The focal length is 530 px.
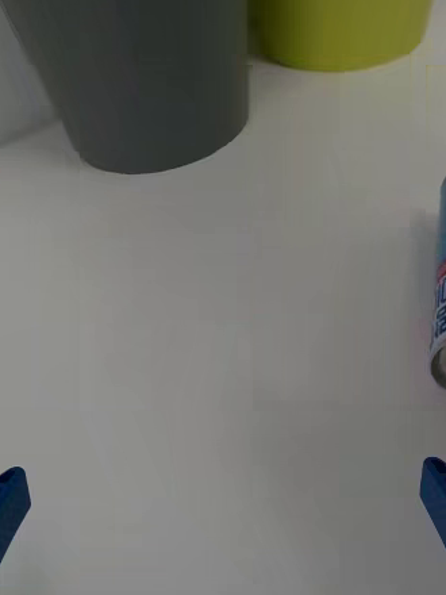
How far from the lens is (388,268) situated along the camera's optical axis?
311mm

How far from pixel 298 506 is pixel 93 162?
1.100 feet

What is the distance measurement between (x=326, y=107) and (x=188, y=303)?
0.795 ft

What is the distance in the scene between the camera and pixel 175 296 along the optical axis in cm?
32.6

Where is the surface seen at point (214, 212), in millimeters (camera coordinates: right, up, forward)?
(-6, 59, 380)

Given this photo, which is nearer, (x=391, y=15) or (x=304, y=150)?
(x=304, y=150)

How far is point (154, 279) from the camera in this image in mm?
341

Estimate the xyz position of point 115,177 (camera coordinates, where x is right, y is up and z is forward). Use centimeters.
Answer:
(-8.7, 9.6, 43.7)

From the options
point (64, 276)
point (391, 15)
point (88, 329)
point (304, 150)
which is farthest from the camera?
point (391, 15)

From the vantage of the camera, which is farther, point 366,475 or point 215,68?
point 215,68

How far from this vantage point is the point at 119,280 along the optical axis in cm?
34.5

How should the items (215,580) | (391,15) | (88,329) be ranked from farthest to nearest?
1. (391,15)
2. (88,329)
3. (215,580)

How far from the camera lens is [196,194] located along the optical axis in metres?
0.400

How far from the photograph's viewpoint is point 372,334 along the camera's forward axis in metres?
0.276

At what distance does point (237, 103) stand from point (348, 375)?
0.870 ft

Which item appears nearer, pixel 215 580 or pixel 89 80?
pixel 215 580

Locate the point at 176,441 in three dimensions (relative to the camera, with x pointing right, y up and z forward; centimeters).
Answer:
(-2.2, -6.9, 25.1)

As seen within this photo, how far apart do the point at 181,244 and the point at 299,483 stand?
0.626ft

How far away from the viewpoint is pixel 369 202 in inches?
14.16

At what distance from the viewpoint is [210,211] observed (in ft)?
1.253

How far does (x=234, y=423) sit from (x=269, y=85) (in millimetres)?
365

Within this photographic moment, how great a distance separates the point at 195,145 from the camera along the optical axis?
1.390 feet
